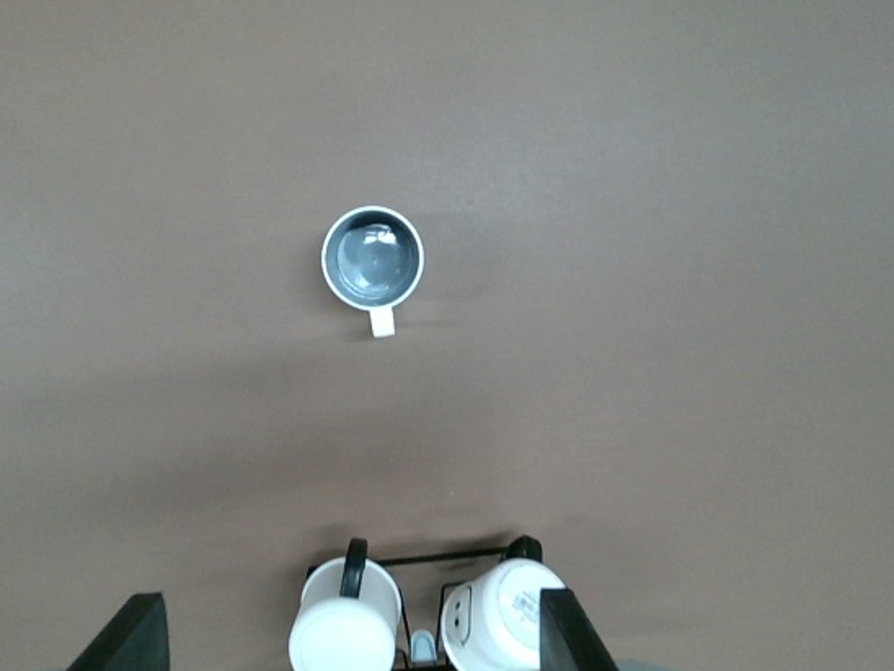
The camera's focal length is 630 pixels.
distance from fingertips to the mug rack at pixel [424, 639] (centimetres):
38.2
